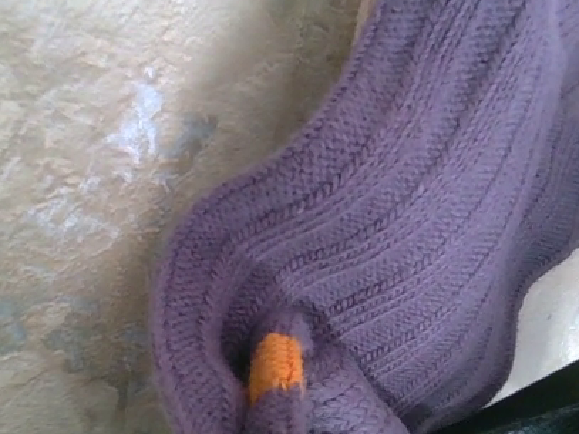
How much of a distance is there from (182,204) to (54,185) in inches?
0.79

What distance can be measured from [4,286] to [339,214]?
2.00 inches

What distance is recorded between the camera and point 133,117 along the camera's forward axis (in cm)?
7.7

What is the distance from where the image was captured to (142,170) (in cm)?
7.9

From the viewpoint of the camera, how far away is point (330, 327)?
9.5 centimetres

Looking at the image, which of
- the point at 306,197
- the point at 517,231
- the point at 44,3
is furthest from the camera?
the point at 517,231

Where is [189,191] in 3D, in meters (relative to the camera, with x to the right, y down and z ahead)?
(-0.015, -0.004, 0.085)

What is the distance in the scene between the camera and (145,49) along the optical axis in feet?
0.250

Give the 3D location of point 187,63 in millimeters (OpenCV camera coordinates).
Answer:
(-15, -22, 81)

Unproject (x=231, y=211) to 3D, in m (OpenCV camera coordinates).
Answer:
(-0.009, -0.001, 0.084)

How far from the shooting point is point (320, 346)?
0.093m

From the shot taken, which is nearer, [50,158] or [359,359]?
[50,158]

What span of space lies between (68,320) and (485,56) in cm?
7.9

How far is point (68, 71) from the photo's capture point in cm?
7.0

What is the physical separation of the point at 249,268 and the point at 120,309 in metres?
0.021

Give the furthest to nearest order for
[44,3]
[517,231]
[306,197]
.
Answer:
[517,231], [306,197], [44,3]

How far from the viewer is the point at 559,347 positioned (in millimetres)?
195

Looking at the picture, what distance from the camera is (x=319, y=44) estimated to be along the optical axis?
0.315 feet

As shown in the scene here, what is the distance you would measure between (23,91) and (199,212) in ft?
0.096

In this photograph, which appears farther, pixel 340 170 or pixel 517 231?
pixel 517 231

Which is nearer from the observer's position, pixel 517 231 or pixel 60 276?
pixel 60 276

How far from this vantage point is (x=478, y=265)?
109 mm
